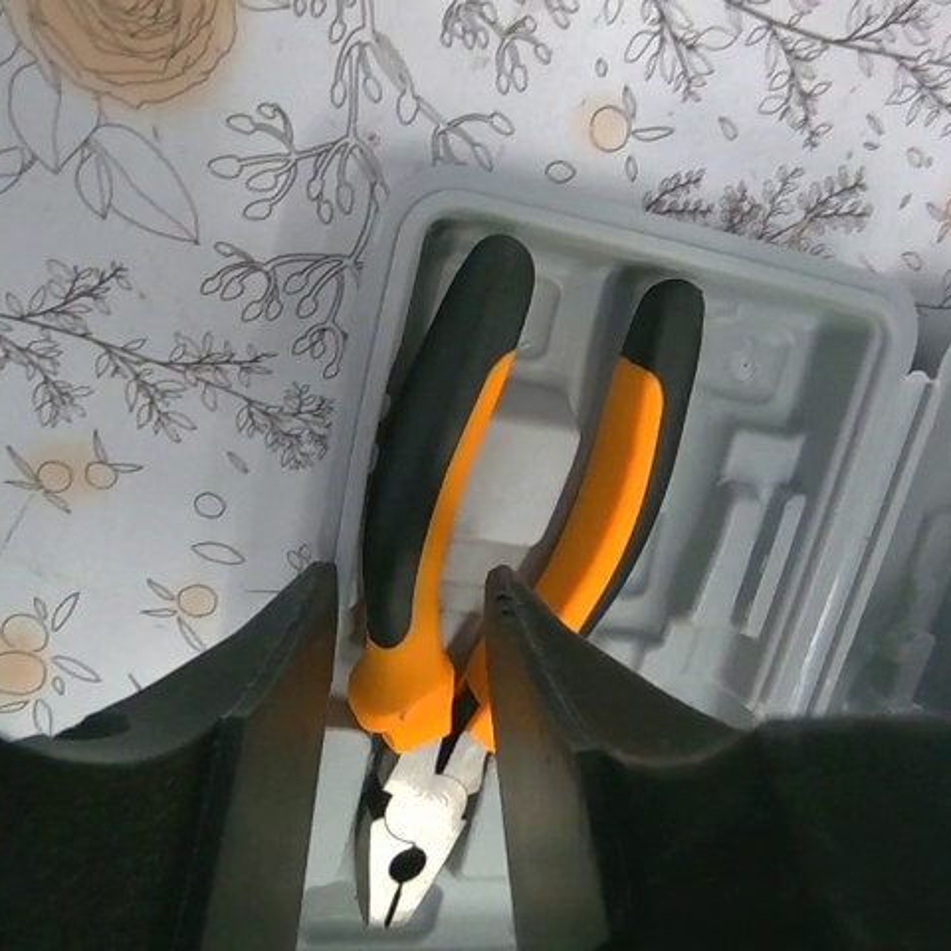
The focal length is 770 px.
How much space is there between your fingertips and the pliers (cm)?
approximately 3.1 centimetres

